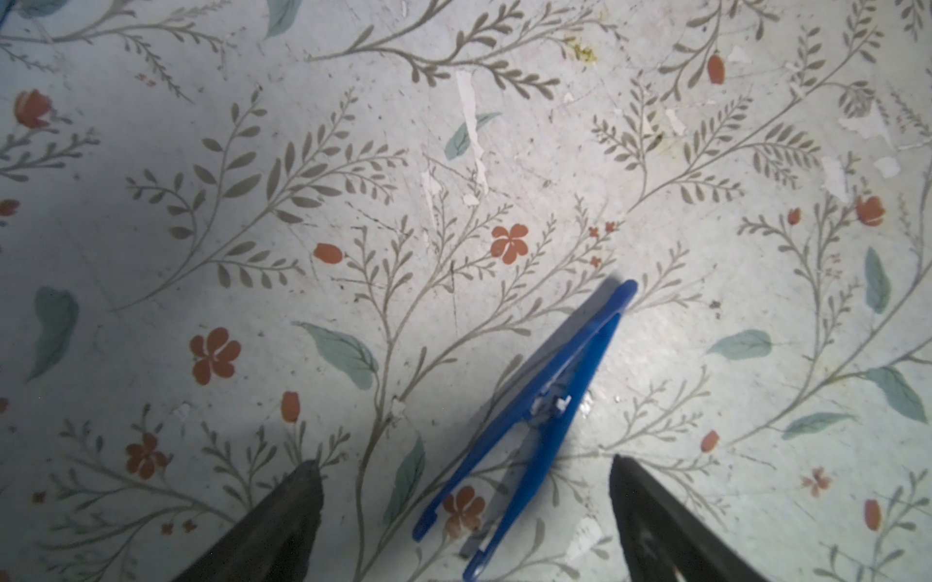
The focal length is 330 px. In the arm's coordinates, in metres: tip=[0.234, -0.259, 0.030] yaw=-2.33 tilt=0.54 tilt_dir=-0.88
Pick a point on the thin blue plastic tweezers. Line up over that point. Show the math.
Thin blue plastic tweezers: pixel (593, 338)
Going straight down, the gripper lands at: (460, 457)
Gap right in the image ≈ 0.046 m
Gap up in the image ≈ 0.037 m
Image right, in the arm's axes = (cos(yaw), sin(yaw)) = (cos(-2.33), sin(-2.33)) = (-0.688, -0.725)
Image up, in the arm's axes = (-sin(yaw), cos(yaw)) = (0.725, -0.688)
Move = gap right × image right + gap up × image up = 0.046 × (-0.688, -0.725) + 0.037 × (0.725, -0.688) = (-0.005, -0.059) m
New position = tip + move = (0.234, -0.259) + (-0.005, -0.059) = (0.229, -0.318) m
Length of the move = √((-0.005)² + (-0.059)²) = 0.059 m
Lined up already (within 0.02 m)? 0.059 ≥ 0.02, so no
